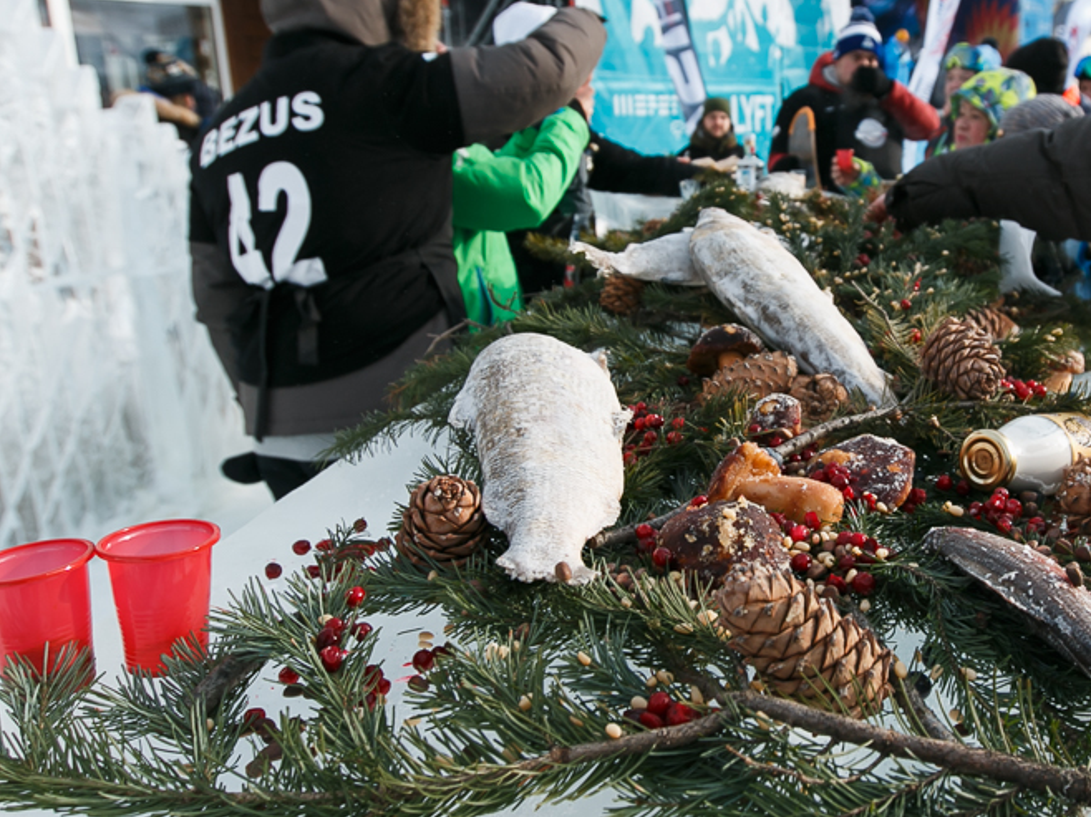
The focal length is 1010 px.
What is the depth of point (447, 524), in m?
0.799
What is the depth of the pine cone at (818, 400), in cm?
104.1
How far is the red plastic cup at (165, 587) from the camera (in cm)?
85.8
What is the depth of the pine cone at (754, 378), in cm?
106.0
